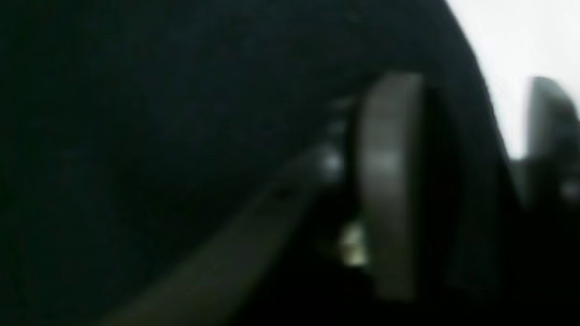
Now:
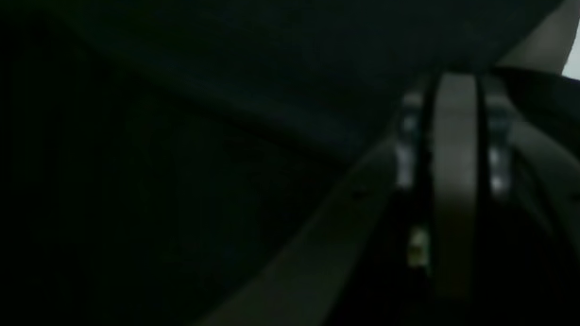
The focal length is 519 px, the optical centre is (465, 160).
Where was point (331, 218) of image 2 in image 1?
on the gripper
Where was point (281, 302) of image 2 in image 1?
on the gripper
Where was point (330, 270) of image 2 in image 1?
on the gripper
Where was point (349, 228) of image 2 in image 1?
on the gripper
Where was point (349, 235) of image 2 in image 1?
on the gripper
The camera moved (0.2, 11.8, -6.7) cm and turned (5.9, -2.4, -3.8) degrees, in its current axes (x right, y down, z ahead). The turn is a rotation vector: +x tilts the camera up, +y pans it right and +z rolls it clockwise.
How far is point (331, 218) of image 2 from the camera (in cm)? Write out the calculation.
Match in image 1: it moves with the camera, so can't triangulate
Depth by eye ≈ 8.1 cm
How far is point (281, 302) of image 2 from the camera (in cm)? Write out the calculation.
Match in image 1: it moves with the camera, so can't triangulate
Depth by eye ≈ 6.5 cm
